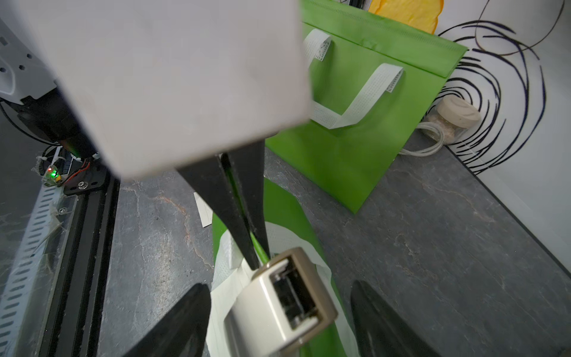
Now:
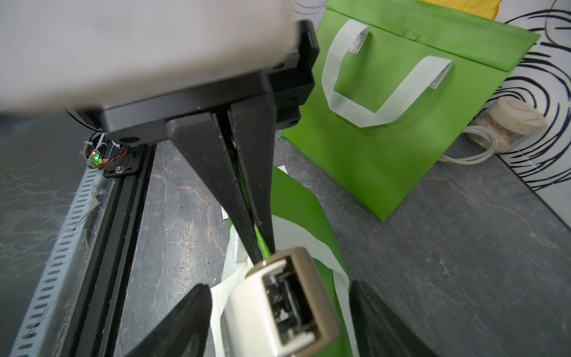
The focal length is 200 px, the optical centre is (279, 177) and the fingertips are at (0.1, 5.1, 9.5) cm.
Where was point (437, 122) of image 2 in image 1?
[395, 121]
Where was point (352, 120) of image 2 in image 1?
[322, 122]
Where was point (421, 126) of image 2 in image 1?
[382, 125]
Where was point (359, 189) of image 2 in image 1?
[333, 185]
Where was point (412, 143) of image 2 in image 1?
[376, 140]
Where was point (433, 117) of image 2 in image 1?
[391, 116]
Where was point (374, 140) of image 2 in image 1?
[342, 140]
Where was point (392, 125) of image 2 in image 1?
[357, 126]
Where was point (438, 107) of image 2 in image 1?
[394, 108]
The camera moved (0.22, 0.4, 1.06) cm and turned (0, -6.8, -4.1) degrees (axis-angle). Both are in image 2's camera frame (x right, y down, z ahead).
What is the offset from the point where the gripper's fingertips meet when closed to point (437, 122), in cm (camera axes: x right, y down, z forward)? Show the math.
In image 1: (395, 121)
Lens distortion: small
Corrected for the turn = (395, 121) rotated by (0, 6.8, 4.1) degrees = (433, 126)
Disparity in x = 433 - 437 = -4 px, too small to triangulate
Estimated depth ≈ 23.7 cm
Right of the camera ≈ 18.8 cm
Down from the camera ≈ -6.1 cm
Offset = (right, down, depth) - fingertips = (18.8, -6.1, 23.7) - (0.1, 5.1, 9.5) = (18.7, -11.2, 14.2) cm
Between the fingers? no
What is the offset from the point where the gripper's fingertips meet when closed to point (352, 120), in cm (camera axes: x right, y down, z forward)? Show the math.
In image 1: (322, 122)
Lens distortion: small
Corrected for the turn = (322, 122) rotated by (0, 6.8, 4.1) degrees = (352, 124)
Disparity in y = 124 - 120 = 4 px, too small to triangulate
Estimated depth ≈ 29.0 cm
Right of the camera ≈ 10.6 cm
Down from the camera ≈ -7.8 cm
Offset = (right, down, depth) - fingertips = (10.6, -7.8, 29.0) - (0.1, 5.1, 9.5) = (10.5, -12.9, 19.5) cm
Between the fingers? no
